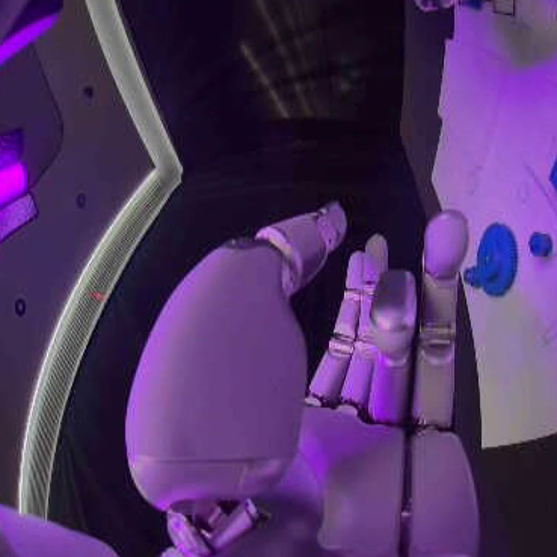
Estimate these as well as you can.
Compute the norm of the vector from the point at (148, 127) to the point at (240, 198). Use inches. 39.1 inches
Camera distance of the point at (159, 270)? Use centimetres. 103.8 centimetres
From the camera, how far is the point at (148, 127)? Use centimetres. 122.5 centimetres
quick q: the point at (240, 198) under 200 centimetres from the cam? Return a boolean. True
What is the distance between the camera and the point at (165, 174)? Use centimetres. 139.3 centimetres
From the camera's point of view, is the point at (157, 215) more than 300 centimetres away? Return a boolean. False
